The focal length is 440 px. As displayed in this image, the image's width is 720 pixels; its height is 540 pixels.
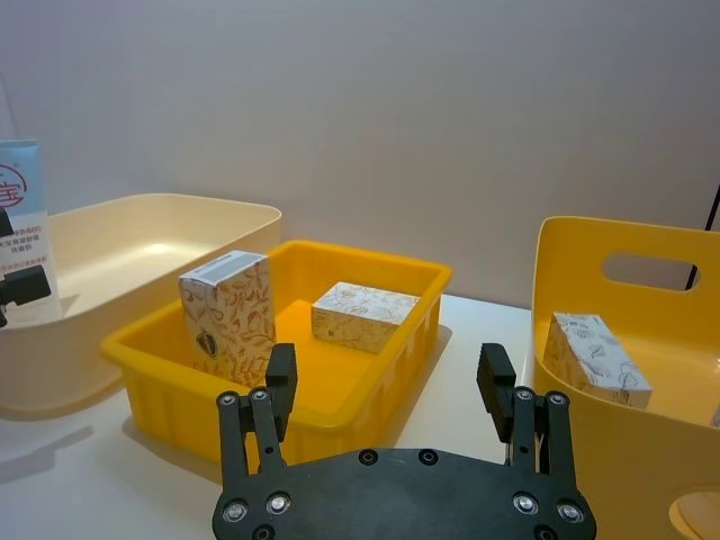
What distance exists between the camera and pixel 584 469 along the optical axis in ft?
0.627

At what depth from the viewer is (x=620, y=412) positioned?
16.9cm

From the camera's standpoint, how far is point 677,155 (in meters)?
0.395

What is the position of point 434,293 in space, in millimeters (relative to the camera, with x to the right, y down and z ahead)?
(60, 19, 365)

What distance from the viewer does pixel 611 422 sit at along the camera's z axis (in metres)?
0.173

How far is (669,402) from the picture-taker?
14.13 inches

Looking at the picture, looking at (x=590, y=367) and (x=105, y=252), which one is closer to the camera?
(x=590, y=367)

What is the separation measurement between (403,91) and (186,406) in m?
0.368

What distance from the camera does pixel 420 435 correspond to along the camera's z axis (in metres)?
0.319

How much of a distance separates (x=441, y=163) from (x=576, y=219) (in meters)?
0.149

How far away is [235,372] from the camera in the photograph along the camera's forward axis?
1.063 ft

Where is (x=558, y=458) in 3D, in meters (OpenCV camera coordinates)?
(0.059, 0.056, 0.131)

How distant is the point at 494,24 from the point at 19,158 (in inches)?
17.87

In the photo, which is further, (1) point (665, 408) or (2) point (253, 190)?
(2) point (253, 190)

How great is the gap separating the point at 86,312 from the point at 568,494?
0.315 m

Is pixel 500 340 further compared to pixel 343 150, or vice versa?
pixel 343 150

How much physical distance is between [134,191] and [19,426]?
1.457 ft

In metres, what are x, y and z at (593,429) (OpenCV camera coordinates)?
(0.095, 0.066, 0.180)

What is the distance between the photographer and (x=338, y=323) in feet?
1.314

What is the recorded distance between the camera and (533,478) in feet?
0.366

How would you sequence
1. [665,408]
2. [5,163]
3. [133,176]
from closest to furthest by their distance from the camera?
[665,408]
[5,163]
[133,176]

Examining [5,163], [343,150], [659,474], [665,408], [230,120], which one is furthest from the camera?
[230,120]

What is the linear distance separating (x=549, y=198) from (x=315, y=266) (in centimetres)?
25.0
